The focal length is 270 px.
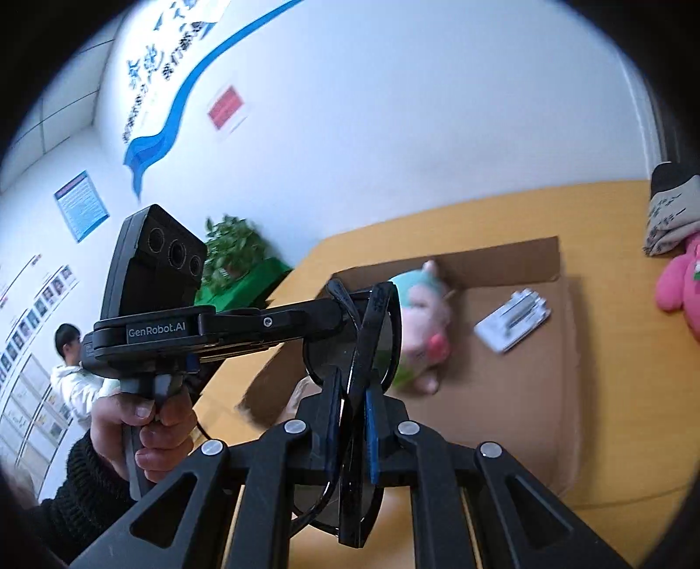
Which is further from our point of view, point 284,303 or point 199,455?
point 284,303

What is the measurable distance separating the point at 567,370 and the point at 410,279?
10.08 inches

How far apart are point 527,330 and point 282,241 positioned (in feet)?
3.84

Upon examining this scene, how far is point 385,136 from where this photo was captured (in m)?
0.73

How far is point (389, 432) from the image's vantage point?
0.08 meters

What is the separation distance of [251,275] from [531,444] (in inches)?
52.42

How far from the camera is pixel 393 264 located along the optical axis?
0.49 meters

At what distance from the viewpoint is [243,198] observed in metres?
1.17

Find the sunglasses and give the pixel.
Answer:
[350,346]

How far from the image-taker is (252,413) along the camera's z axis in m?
0.40

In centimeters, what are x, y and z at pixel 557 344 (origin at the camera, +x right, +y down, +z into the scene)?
(27.2, 5.5, 27.6)

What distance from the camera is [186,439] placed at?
14.9cm

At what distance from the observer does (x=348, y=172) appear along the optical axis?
87.2 cm

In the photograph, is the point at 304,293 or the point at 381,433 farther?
the point at 304,293

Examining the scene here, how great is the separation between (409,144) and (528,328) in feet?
2.17

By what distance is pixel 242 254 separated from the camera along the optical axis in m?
1.18

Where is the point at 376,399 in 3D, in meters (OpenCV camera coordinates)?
(0.009, 0.036, 0.096)

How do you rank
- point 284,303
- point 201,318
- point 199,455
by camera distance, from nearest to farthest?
1. point 199,455
2. point 201,318
3. point 284,303
